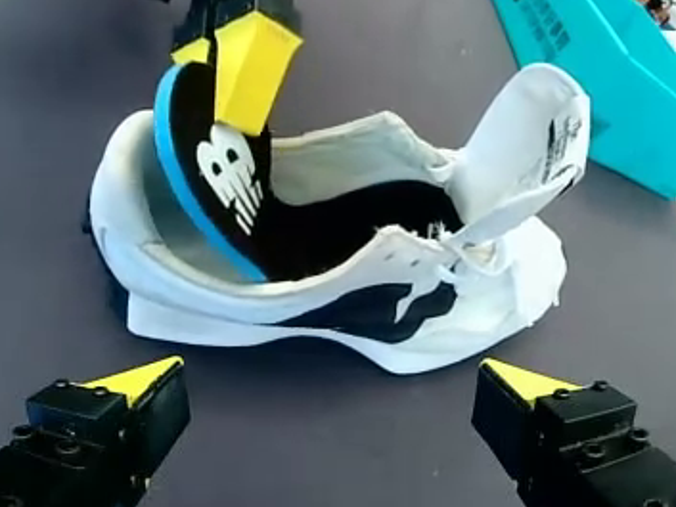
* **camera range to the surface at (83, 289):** 20.2 centimetres
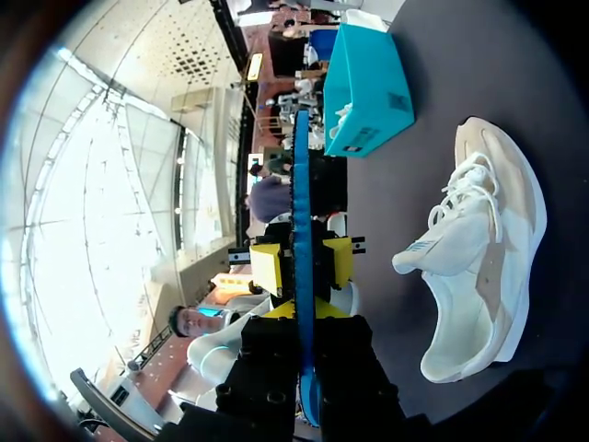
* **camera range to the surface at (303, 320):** 7.6 centimetres
